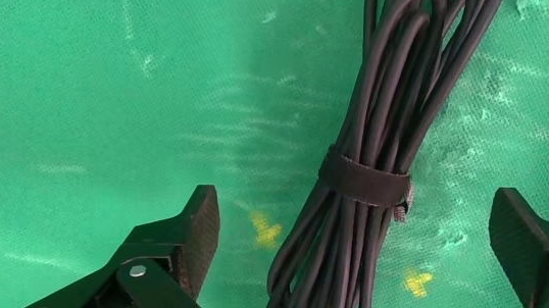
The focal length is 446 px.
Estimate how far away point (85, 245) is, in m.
0.182
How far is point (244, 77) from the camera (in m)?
0.162
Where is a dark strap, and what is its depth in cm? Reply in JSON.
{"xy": [364, 179], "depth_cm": 13.7}
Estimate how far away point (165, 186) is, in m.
0.174
